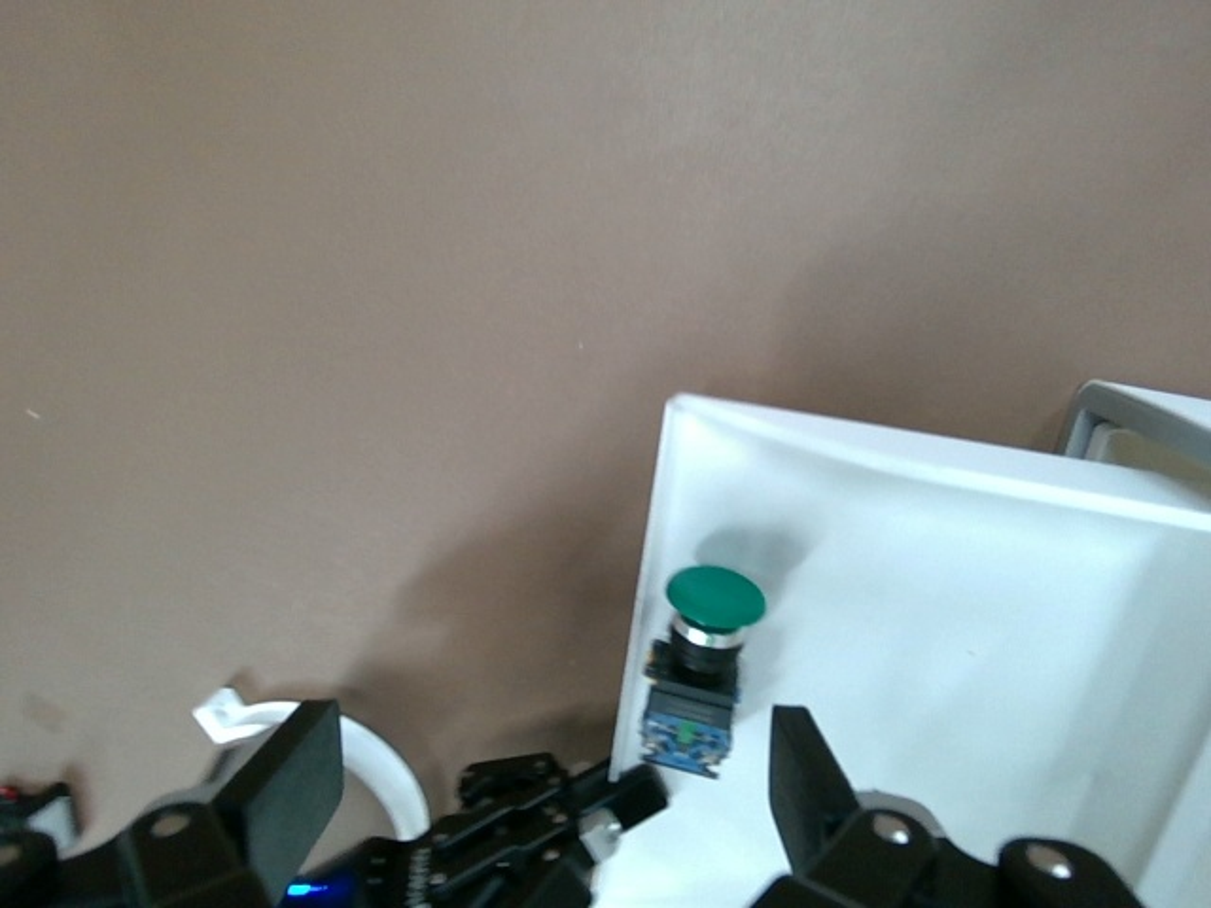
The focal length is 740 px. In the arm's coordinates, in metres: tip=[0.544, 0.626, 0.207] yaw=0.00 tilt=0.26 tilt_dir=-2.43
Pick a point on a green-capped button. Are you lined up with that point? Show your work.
Green-capped button: pixel (712, 596)
Spot straight below the gripper: (669, 456)
Gap right in the image ~ 0.028 m
Gap up in the image ~ -0.028 m
Image right, in the arm's axes = (cos(yaw), sin(yaw)) = (cos(0.00), sin(0.00)) = (1.000, 0.000)
Image up, in the arm's axes = (-sin(yaw), cos(yaw)) = (0.000, 1.000)
Move = gap right * image right + gap up * image up = 0.028 * (1.000, 0.000) + (-0.028) * (0.000, 1.000) = (0.028, -0.028) m
Target = tip + move = (0.544, 0.626) + (0.028, -0.028) = (0.572, 0.598) m
Length of the move = sqrt(0.028**2 + (-0.028)**2) = 0.040 m
Lined up (within 0.02 m)? 0.040 >= 0.02, so no
